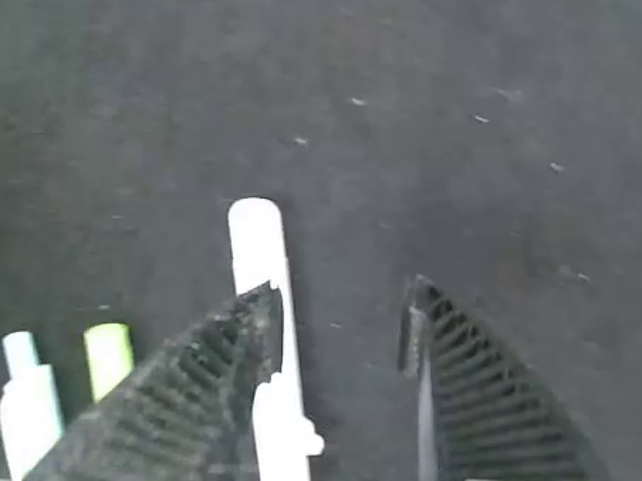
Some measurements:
I need to know if the green-tipped pen at (107, 355) is closer than 300 mm to the camera. -> Yep.
Distance of the pale blue-tipped pen at (22, 382) from the lens? No need to be exact. -> 171 mm.
what depth is the white pen at (259, 247) at
No need to be exact. -> Roughly 164 mm.
